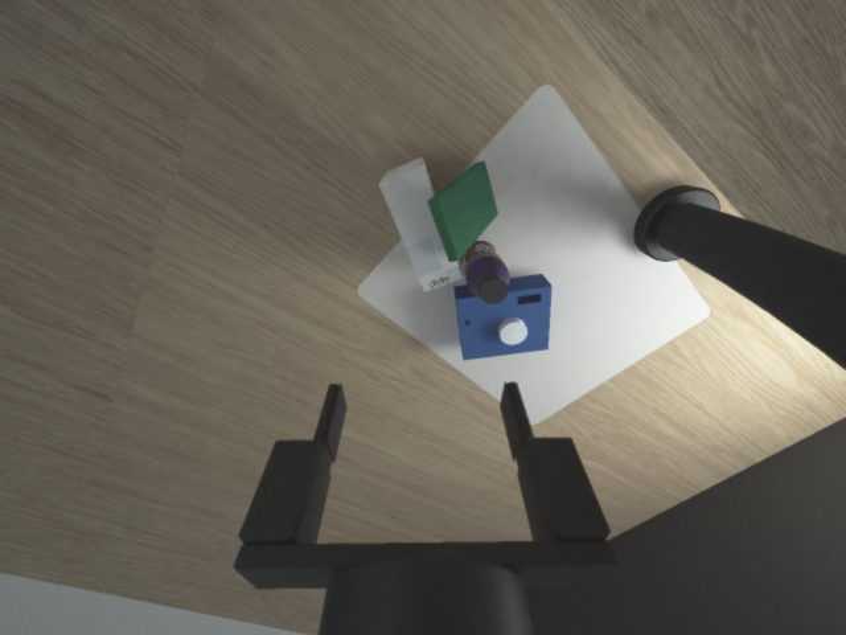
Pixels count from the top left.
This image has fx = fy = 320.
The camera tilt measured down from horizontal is 59 degrees.
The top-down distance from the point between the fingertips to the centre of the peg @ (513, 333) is 18.0 centimeters.
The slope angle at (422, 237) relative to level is 0 degrees.
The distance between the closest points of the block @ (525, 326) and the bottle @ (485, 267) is 1.1 centimeters.
